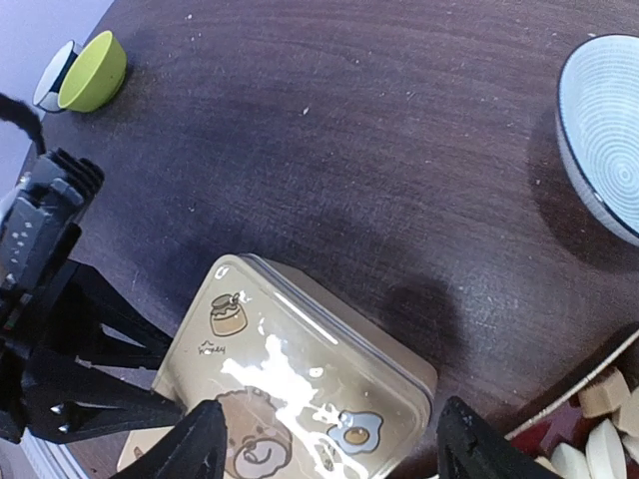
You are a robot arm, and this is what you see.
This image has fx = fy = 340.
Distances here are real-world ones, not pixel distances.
The vector from pixel [310, 41] to pixel [369, 136] has a length of 11.1 cm.
Taking pixel [183, 397] as the reference, pixel [310, 41] is farther away by 9.7 cm.
Measured from the camera, the closer of pixel [113, 216] and pixel [369, 136] is pixel [369, 136].
A string stretched from pixel [92, 426] to pixel [310, 11] would measure 34.1 cm.
Pixel [388, 177] has a depth from the camera of 19.7 cm.
